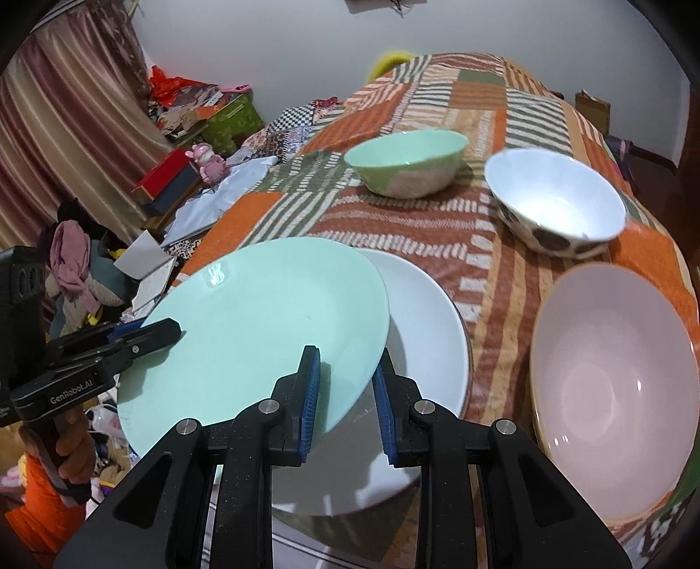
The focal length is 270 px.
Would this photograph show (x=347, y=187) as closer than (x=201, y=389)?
No

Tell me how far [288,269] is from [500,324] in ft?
0.473

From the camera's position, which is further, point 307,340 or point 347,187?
point 347,187

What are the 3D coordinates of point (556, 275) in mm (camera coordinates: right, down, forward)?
(166, -12, 162)

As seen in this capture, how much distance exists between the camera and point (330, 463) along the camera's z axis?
0.427 ft

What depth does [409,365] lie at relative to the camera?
15.2 centimetres

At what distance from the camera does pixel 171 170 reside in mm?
918

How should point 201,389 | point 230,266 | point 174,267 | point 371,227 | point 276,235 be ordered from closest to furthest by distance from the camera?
point 201,389 < point 230,266 < point 371,227 < point 276,235 < point 174,267

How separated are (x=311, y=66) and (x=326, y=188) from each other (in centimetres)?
148.3

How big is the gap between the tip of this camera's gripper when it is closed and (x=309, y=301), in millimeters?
44

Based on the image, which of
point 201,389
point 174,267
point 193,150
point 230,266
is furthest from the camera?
point 193,150

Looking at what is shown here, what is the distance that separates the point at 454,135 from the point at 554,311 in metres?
0.250

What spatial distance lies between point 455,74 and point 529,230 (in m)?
0.531

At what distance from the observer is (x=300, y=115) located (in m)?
0.923

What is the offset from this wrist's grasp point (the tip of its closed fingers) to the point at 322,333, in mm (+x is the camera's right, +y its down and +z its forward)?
(-11, -14, 10)

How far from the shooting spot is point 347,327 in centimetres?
13.3

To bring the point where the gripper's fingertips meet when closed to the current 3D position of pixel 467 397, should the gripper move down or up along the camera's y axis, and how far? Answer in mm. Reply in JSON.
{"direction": "down", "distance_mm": 22}

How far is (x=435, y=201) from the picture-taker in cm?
26.2

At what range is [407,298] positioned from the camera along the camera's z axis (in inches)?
6.91

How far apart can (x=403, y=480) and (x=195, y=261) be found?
387mm

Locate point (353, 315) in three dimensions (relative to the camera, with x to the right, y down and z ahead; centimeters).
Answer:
(0.6, 1.3, 13.5)

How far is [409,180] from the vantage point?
0.239m

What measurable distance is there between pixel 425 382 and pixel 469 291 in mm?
78

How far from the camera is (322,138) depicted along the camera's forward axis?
0.471 meters

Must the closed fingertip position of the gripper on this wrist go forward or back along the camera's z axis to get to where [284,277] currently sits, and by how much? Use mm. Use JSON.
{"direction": "forward", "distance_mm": 40}

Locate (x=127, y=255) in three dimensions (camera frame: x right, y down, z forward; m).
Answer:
(-0.662, -0.107, 0.636)

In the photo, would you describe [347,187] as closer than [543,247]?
No
